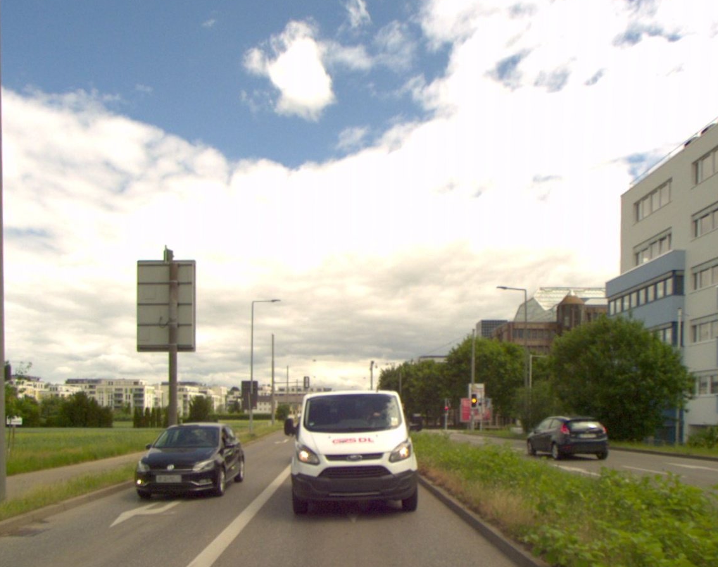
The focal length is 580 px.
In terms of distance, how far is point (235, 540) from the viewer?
7.19 metres

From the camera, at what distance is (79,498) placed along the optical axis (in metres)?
10.1

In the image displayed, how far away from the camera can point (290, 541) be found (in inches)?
283

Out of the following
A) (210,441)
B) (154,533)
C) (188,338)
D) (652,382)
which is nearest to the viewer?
(154,533)

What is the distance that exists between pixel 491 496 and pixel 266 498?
4765mm

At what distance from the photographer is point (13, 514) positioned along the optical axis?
8.69 m

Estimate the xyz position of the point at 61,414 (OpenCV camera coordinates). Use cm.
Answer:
(-4087, 1767, 7538)

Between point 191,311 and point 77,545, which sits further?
point 191,311

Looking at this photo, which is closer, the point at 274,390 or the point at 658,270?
the point at 658,270

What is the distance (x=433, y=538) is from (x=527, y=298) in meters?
33.5

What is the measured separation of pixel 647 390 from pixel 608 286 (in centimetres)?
2995

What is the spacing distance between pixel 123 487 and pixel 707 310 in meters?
40.1

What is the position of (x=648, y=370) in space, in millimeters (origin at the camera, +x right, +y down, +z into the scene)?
(12141, 3773, 24594)

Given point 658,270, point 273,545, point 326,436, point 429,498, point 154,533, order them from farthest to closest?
point 658,270
point 429,498
point 326,436
point 154,533
point 273,545

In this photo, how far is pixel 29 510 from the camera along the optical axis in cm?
894

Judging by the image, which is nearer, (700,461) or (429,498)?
(429,498)

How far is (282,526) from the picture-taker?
8.14 meters

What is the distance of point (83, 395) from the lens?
251 feet

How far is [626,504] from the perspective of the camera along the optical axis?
6.30 meters

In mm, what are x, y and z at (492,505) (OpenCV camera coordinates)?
(1803, 2985, 7409)

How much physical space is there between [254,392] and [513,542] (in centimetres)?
3767

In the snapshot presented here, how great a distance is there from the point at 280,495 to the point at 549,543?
724cm

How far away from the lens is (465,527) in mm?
7408
